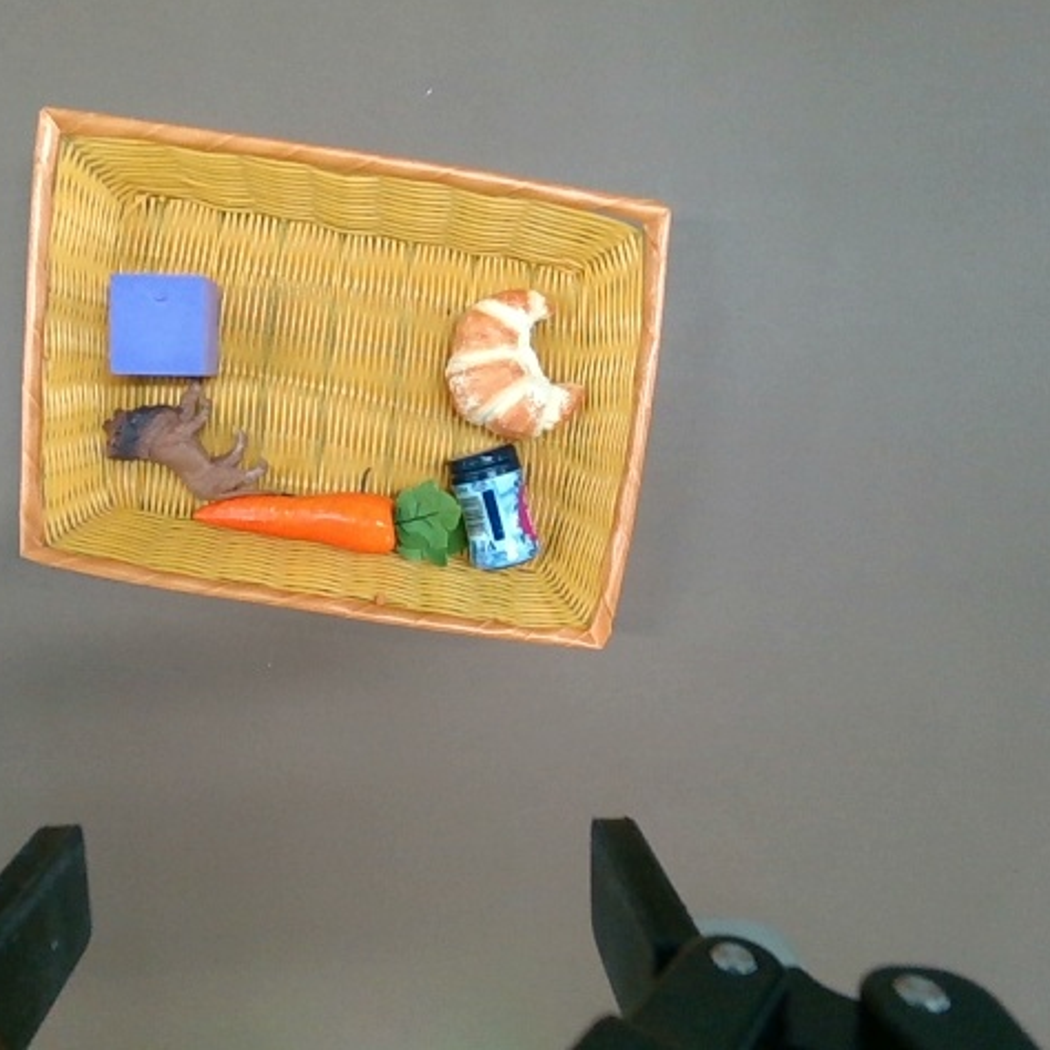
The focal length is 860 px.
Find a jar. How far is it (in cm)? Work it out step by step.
Position in the image: (490, 490)
Edges: (480, 454), (510, 565)
Apparent size = sqrt((510 - 480)^2 + (565 - 454)^2) = 115 px
Actual size: about 7.7 cm
Distance = focal length * actual size / apparent size = 860 * 7.7 / 115 = 57.6 cm
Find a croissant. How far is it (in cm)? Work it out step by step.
Position in the image: (499, 386)
Edges: (478, 301), (536, 435)
Apparent size = sqrt((536 - 478)^2 + (435 - 301)^2) = 146 px
Actual size: about 9.6 cm
Distance = focal length * actual size / apparent size = 860 * 9.6 / 146 = 56.5 cm
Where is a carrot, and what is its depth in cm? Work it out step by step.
Position in the image: (342, 519)
Edges: (207, 522), (393, 522)
Apparent size = 393 - 207 = 186 px
Actual size: about 13.2 cm
Distance = focal length * actual size / apparent size = 860 * 13.2 / 186 = 61.0 cm
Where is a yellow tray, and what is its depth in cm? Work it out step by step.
Position in the image: (346, 258)
Edges: (27, 336), (647, 428)
Apparent size = sqrt((647 - 27)^2 + (428 - 336)^2) = 627 px
Actual size: about 39.3 cm
Distance = focal length * actual size / apparent size = 860 * 39.3 / 627 = 53.9 cm
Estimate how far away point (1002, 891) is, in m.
0.645
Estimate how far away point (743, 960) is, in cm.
10.3
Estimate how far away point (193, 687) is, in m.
0.625
